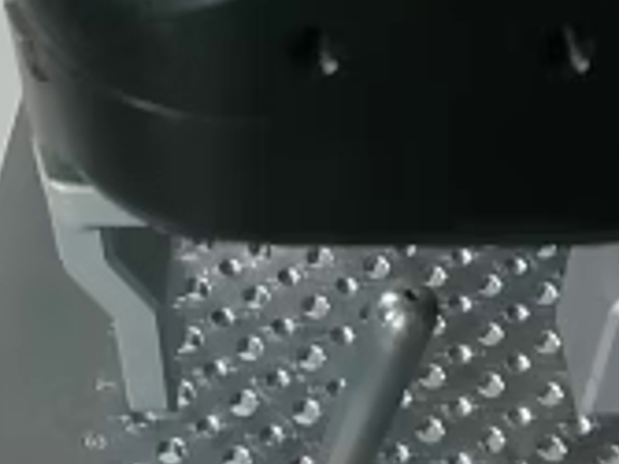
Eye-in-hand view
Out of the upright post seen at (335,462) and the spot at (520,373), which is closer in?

The upright post seen at (335,462).

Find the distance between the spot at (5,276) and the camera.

36.4 centimeters.

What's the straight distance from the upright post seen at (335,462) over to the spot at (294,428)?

11.4 centimeters.

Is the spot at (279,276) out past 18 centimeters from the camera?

Yes.

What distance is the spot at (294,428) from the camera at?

34.8 centimeters.

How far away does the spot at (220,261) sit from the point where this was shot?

38.1 centimeters.

